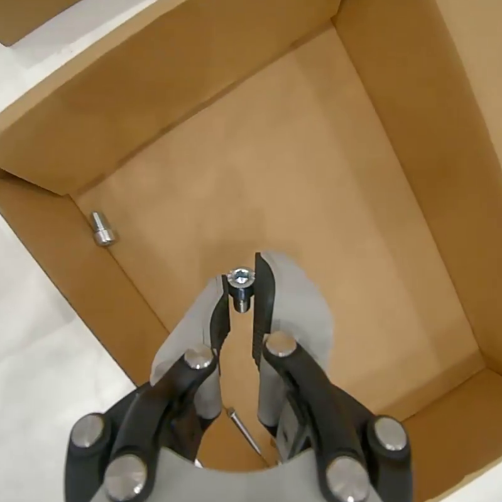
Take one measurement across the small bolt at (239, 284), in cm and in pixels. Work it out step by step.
Real size: about 1.9 cm
Edges: (239, 267), (239, 313)
Size in pixels = 313 - 267 = 46 px
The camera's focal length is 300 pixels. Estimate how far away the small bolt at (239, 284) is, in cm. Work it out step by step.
Depth = focal length * real size / size in pixels = 300 * 1.9 / 46 = 12.4 cm
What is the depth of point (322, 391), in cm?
7.5
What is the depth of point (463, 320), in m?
0.23
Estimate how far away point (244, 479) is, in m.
0.06
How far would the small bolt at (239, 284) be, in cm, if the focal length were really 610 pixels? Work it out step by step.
Depth = focal length * real size / size in pixels = 610 * 1.9 / 46 = 25.2 cm
